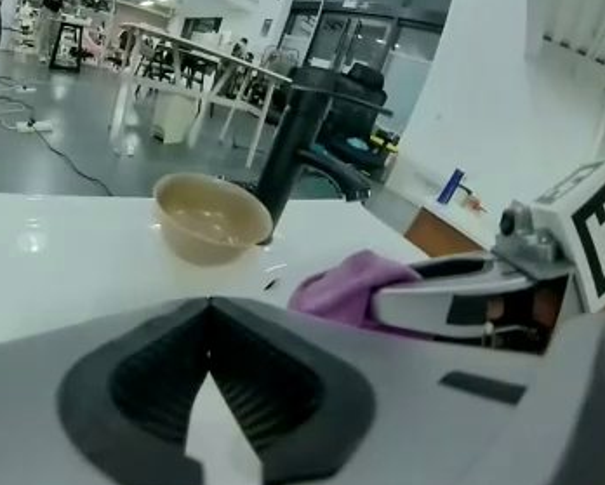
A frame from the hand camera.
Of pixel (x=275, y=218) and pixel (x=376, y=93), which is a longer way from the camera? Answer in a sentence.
It's pixel (x=376, y=93).
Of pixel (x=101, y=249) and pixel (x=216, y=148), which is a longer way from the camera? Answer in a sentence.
It's pixel (x=216, y=148).
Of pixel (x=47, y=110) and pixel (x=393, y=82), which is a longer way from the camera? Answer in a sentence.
It's pixel (x=393, y=82).
